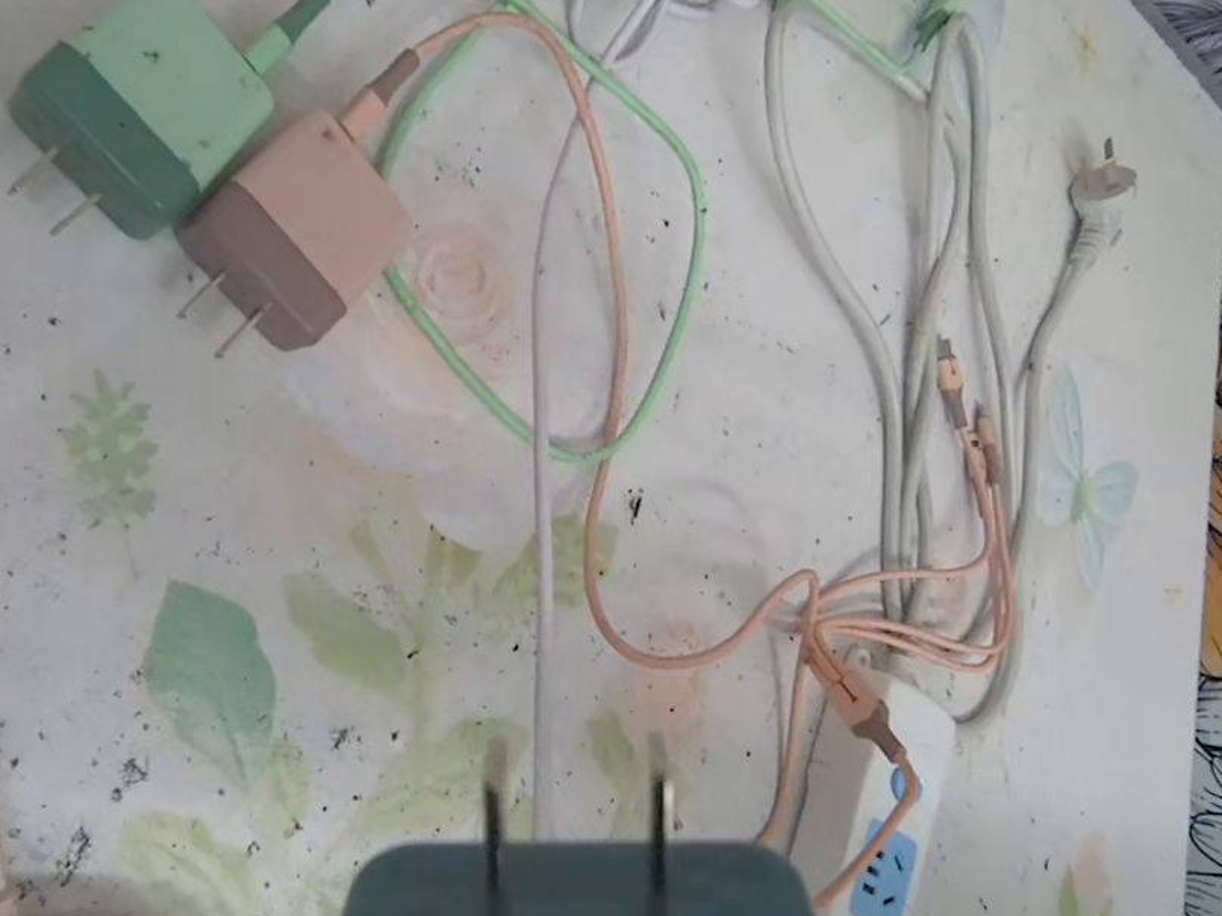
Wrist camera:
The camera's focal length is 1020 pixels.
Excluding the object nearer the left edge of the view, which one remains, the long white strip located at (888, 848) or the pink charger located at (289, 227)?
Answer:
The long white strip
On the horizontal interval spanning the centers of the green charger located at (138, 102) and the long white strip located at (888, 848), which end, left or right, is the green charger located at (138, 102) at?
Answer:
Left
If a depth map placed the long white strip located at (888, 848) at the distance where the pink charger located at (289, 227) really is, would the mapped distance for the long white strip located at (888, 848) be too high or too low?
Answer:
Too low
Is there more horizontal room between the green charger located at (138, 102) and the right edge of the photo than between it and the left edge?
Answer:
Yes
With y measured downward from the top of the image, whose center has the lower y number, the long white strip located at (888, 848) or the pink charger located at (289, 227)?
Answer:
The pink charger
